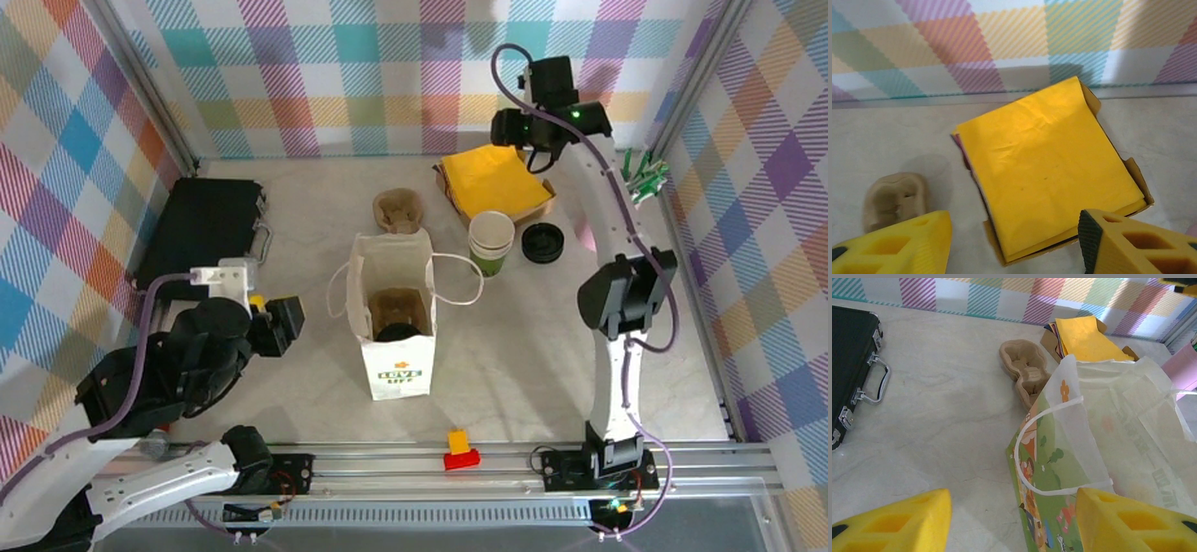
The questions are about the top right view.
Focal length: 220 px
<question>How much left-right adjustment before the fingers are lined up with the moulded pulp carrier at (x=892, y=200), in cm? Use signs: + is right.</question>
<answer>-20.3</answer>
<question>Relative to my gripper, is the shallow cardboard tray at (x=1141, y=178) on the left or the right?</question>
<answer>right</answer>
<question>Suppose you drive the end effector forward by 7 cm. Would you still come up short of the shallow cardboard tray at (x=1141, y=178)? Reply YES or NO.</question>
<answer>YES.</answer>
